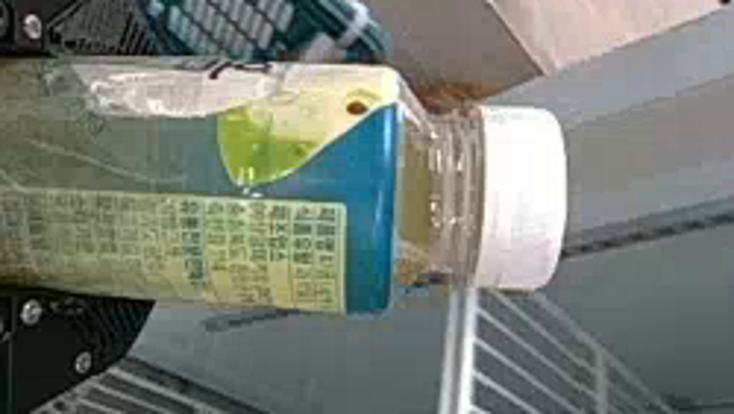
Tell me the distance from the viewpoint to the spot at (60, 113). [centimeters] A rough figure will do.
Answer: Roughly 13 centimetres
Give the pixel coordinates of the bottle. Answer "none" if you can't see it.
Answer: (177, 180)
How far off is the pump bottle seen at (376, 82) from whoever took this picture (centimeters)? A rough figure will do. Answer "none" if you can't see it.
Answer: none
